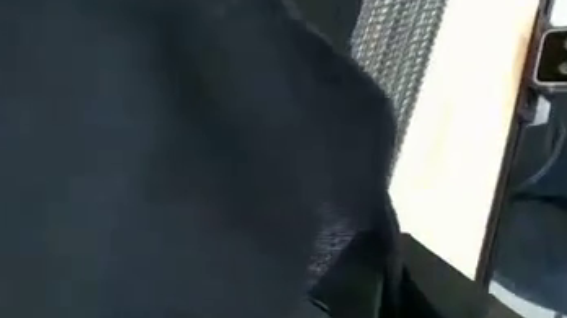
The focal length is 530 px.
How far away from the viewer does the point at [501, 225] sit?
a: 5 cm
b: 10 cm
c: 36 cm
d: 19 cm
c
How much distance separates the camera from the point at [476, 173]?
a: 34 cm
b: 54 cm
a
Depth check: is the point at [393, 35] in front of the point at [237, 5] from the camera's point of view?
a: No
b: Yes
a
